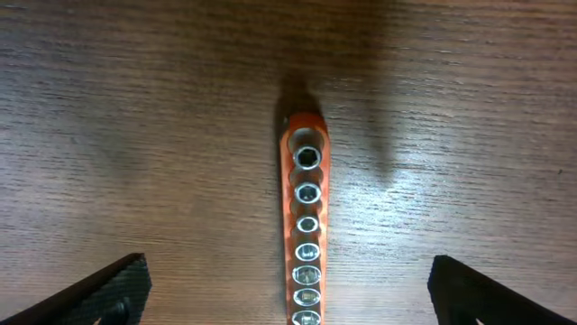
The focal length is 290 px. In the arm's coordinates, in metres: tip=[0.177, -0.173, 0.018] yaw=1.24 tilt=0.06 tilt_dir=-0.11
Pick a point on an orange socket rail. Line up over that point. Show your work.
Orange socket rail: at (306, 225)
Spot straight below the gripper: (285, 235)
Error right in the picture ≈ 0.007 m
Error up in the picture ≈ 0.008 m
Picture right, in the arm's axes = (cos(yaw), sin(yaw)) = (cos(1.24), sin(1.24)) = (0.325, 0.946)
Picture up, in the arm's axes = (-sin(yaw), cos(yaw)) = (-0.946, 0.325)
Move = error right × picture right + error up × picture up = 0.007 × (0.325, 0.946) + 0.008 × (-0.946, 0.325) = (-0.005, 0.009) m
Target = tip + move = (0.177, -0.173) + (-0.005, 0.009) = (0.172, -0.164) m
Distance to move = √((-0.005)² + 0.009²) = 0.010 m
Lined up already (within 0.02 m)? 0.010 < 0.02, so yes
